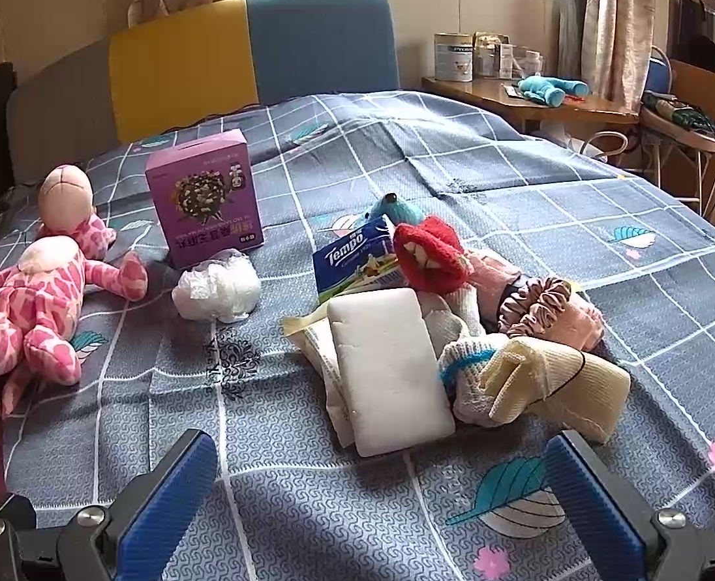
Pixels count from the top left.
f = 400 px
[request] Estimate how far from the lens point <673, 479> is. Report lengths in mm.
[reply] approx. 167 mm
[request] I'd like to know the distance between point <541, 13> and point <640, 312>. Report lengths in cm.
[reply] approx. 151.7 cm
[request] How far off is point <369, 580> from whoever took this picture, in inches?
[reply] approx. 5.8 in
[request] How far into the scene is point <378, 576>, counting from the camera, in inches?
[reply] approx. 5.8 in
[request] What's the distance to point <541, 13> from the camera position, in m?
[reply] approx. 1.191 m
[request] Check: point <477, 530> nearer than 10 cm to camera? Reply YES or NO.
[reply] NO
